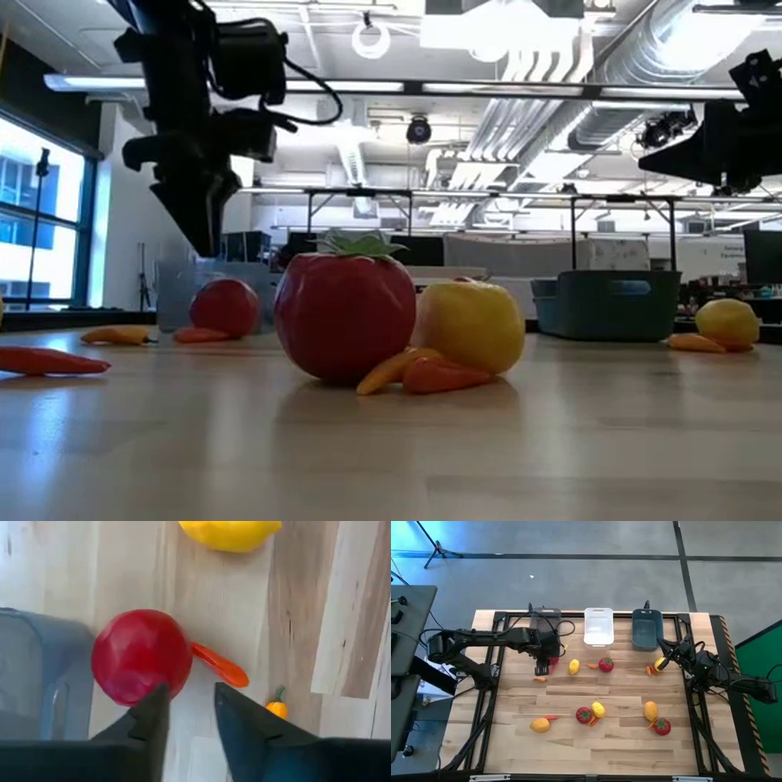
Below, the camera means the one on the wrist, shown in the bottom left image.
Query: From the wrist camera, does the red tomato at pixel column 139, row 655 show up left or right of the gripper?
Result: Confirmed: left.
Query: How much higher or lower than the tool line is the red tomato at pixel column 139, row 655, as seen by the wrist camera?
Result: 0.8 cm up in the tool frame.
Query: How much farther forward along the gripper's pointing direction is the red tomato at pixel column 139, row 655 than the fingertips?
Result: The red tomato at pixel column 139, row 655 is 3.0 cm ahead.
